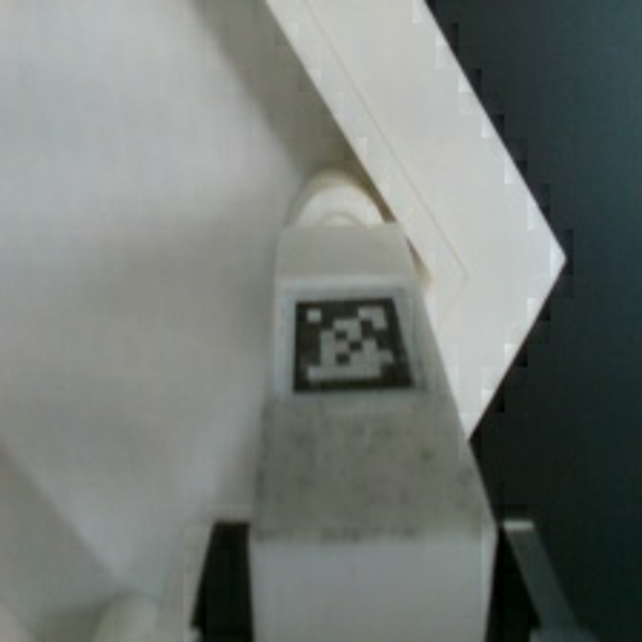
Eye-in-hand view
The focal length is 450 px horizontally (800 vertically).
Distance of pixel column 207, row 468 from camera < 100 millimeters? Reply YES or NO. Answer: NO
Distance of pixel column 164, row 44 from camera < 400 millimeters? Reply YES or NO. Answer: YES
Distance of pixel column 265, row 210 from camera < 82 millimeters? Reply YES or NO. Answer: NO
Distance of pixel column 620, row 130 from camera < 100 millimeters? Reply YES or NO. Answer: NO
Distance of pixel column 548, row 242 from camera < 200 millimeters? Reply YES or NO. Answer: YES
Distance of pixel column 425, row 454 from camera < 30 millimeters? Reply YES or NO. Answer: NO
